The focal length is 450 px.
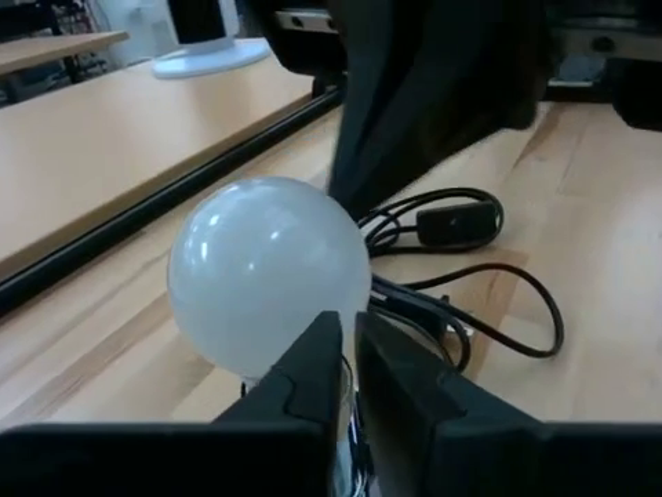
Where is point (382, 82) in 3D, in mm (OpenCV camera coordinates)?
(17, -55, 149)

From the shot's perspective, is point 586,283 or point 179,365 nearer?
point 179,365

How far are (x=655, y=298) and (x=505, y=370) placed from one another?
0.376 feet

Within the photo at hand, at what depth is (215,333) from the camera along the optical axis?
4.52 inches

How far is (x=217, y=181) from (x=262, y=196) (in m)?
0.40

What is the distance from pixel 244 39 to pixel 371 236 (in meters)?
0.98

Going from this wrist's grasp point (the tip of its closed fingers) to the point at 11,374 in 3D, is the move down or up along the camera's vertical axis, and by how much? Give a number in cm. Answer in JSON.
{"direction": "down", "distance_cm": 6.4}

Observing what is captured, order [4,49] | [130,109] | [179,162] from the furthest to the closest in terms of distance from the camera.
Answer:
1. [4,49]
2. [130,109]
3. [179,162]

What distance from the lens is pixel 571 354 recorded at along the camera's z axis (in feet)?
0.83

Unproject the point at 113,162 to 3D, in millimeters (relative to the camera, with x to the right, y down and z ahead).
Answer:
(-290, -115, 580)

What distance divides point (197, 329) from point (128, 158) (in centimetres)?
54.7

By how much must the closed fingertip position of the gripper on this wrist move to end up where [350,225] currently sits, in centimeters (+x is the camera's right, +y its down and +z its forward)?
(0.2, -2.7, 2.2)

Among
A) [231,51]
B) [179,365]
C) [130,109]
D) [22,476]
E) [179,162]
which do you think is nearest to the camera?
[22,476]

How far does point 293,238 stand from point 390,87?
6.9cm

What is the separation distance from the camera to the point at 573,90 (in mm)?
577

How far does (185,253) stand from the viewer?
12.0 centimetres

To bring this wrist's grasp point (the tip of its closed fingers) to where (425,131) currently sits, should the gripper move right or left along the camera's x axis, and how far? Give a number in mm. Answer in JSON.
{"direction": "right", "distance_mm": 26}

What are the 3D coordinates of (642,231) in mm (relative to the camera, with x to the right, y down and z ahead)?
(230, -13, 342)

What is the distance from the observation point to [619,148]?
1.506 ft

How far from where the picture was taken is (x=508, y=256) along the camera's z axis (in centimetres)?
33.3

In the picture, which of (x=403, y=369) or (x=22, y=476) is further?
(x=403, y=369)

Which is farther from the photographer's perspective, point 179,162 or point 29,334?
point 179,162

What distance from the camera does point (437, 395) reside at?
0.214ft

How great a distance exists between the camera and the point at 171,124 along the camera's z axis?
689mm

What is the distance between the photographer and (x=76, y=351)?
295mm

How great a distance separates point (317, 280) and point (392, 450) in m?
0.05

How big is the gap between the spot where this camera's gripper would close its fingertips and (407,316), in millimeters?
174
